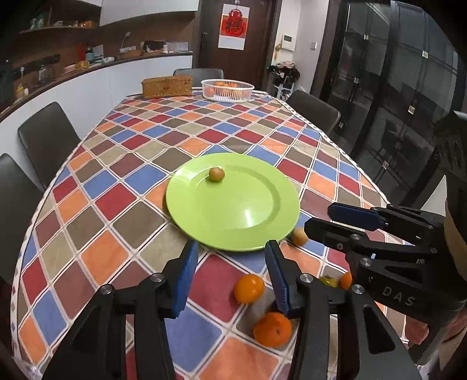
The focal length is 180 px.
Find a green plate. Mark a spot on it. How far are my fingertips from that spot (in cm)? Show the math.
Where the fingertips would meet: at (231, 245), depth ≈ 13.1 cm
Green plate: at (245, 210), depth ≈ 27.5 cm
Forward = object depth − fingertip depth = 27.5 − 13.1 = 14.4 cm
Right of the fingertips ≈ 2.2 cm
Down from the fingertips ≈ -1.7 cm
Straight-line distance = √(forward² + right² + down²) = √(14.4² + 2.2² + (-1.7)²) = 14.7 cm
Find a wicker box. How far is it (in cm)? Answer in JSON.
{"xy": [177, 85], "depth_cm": 70.0}
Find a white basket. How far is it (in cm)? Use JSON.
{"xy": [240, 94], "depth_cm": 71.6}
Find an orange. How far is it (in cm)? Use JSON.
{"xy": [273, 330], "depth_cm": 13.5}
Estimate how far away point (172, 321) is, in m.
0.15
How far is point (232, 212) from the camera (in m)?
0.27
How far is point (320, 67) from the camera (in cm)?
128.0
